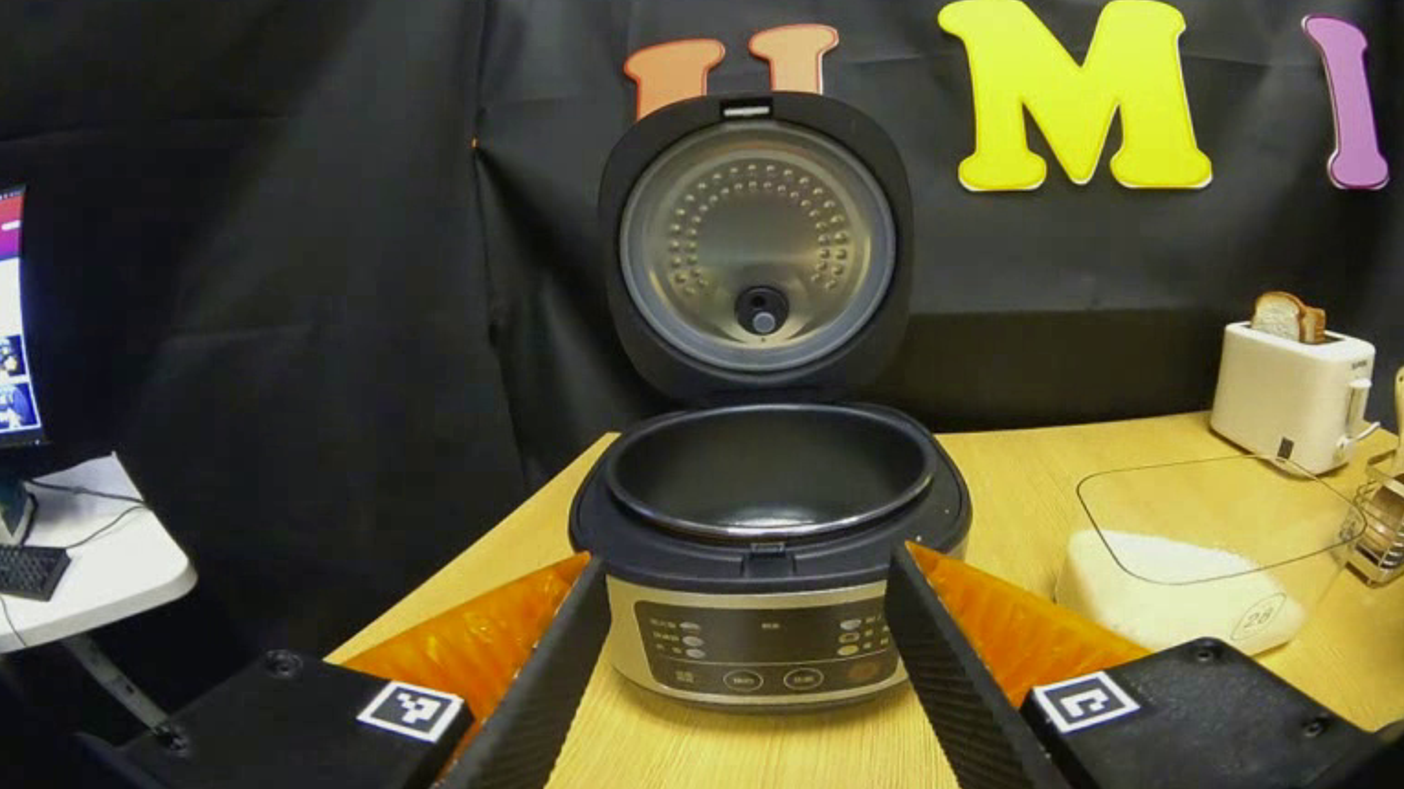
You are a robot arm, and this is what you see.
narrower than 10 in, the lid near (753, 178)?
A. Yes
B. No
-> A.
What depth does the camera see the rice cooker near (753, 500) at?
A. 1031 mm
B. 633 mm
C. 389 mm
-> C.
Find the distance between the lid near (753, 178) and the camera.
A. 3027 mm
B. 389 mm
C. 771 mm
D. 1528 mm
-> B.
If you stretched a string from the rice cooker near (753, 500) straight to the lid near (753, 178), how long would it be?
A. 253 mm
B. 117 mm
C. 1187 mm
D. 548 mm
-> A.
